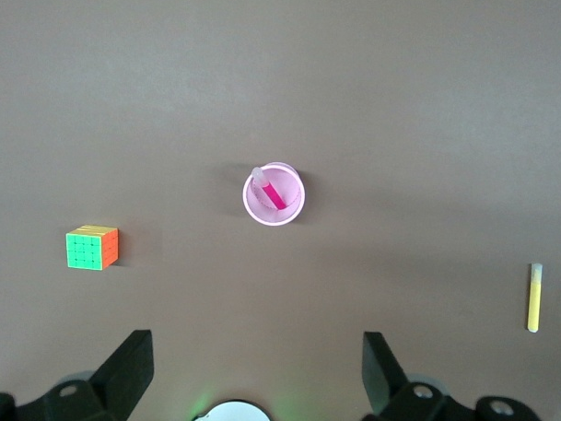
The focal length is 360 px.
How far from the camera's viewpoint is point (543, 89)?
569 millimetres

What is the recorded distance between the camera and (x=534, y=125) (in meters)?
0.580

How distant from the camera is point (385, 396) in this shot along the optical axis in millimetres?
116

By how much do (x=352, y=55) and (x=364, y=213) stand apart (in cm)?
25.7

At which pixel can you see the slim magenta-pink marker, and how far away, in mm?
(271,192), 551 mm

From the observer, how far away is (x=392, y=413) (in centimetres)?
9.3

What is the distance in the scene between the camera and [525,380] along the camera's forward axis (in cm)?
67.1

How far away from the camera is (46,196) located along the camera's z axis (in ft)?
2.078

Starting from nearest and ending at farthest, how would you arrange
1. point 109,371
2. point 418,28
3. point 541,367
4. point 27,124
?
1. point 109,371
2. point 418,28
3. point 27,124
4. point 541,367

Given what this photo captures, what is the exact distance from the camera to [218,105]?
23.33 inches

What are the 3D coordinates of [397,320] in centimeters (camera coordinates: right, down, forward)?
(21.7, 20.4, 65.6)

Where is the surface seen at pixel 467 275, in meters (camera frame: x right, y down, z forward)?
(0.336, 0.118, 0.635)

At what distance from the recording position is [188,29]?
57.1cm

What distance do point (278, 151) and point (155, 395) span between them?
0.546 meters

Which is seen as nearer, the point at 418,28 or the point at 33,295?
the point at 418,28

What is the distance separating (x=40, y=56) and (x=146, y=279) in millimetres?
413

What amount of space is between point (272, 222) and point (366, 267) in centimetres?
21.5

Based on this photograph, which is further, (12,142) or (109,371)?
(12,142)
